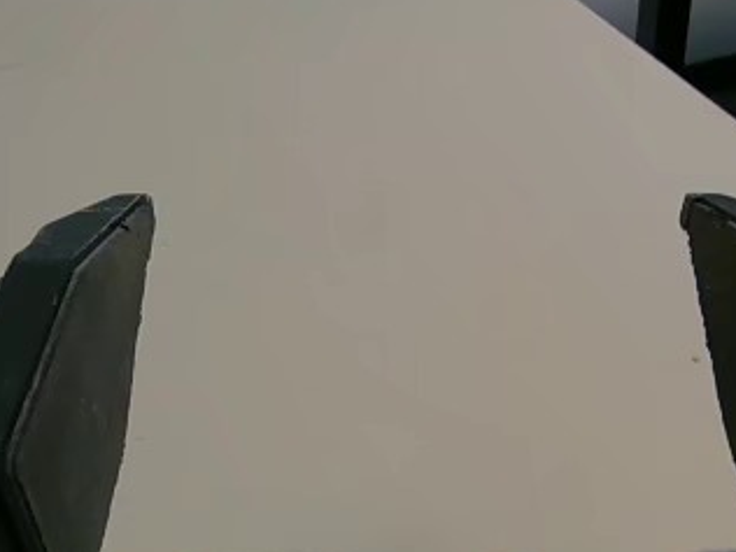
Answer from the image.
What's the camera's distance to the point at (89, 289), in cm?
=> Close to 10.1 cm.
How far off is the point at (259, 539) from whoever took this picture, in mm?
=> 210 mm.
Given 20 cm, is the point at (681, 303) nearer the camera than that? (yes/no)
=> No.
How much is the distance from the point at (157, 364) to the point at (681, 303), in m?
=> approx 0.145 m
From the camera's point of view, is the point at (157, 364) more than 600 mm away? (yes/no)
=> No.
